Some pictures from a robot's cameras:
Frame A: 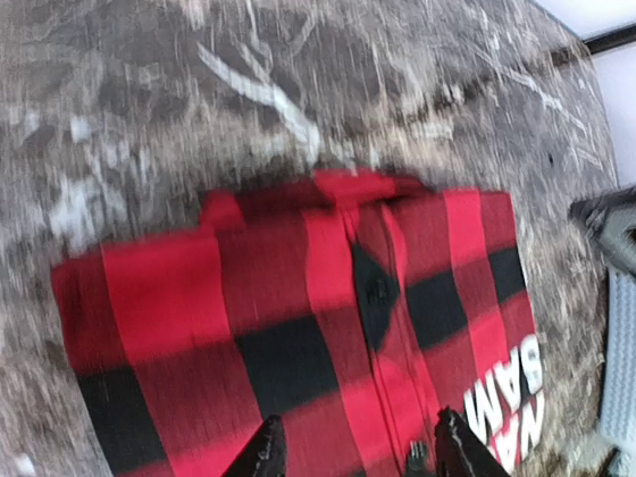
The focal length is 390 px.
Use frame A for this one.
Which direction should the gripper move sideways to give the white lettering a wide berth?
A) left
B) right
A
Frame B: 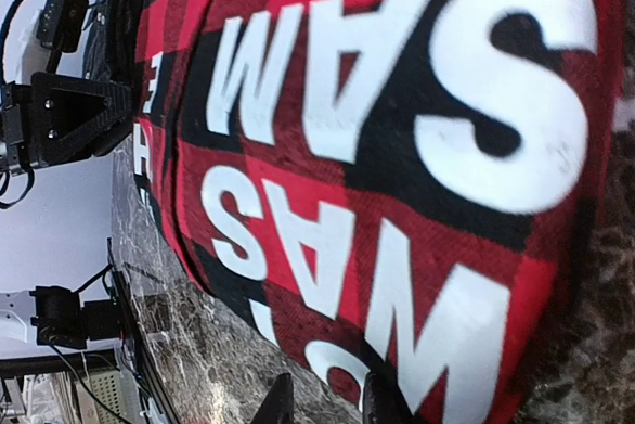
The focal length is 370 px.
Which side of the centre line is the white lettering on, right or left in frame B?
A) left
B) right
B
